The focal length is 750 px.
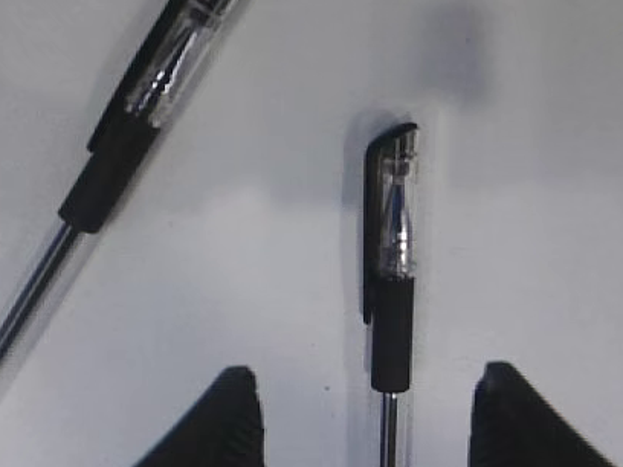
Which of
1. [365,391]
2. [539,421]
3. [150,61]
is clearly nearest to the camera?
[539,421]

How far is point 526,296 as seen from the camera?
0.193 metres

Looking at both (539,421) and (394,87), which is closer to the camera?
(539,421)

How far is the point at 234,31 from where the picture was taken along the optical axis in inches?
7.04

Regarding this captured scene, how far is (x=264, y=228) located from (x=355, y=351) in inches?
1.58

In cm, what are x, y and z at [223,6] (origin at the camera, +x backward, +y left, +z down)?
(-17.2, 2.0, -5.1)

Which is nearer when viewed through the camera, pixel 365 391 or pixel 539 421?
pixel 539 421

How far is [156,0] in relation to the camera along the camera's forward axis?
0.582 ft

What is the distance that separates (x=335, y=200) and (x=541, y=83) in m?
0.059

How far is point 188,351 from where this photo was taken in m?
0.195

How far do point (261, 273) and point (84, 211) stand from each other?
44 mm

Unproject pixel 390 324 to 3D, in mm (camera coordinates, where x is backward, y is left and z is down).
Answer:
(-187, -20, 23)

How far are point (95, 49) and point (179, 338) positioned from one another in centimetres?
7.3

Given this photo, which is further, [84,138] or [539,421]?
[84,138]

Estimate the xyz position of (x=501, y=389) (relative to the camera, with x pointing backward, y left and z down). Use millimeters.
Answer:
(-105, -27, 22)

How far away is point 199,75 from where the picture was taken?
18.1 cm

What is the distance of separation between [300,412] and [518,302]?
64 millimetres

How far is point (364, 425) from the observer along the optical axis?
7.85 inches

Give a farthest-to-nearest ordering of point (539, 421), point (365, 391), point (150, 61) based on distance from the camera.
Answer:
point (365, 391) → point (150, 61) → point (539, 421)

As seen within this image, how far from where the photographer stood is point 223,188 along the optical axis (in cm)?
18.6

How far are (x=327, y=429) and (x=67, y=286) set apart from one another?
0.075 m

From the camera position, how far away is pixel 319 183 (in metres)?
0.186

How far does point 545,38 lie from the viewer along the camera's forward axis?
0.180 meters
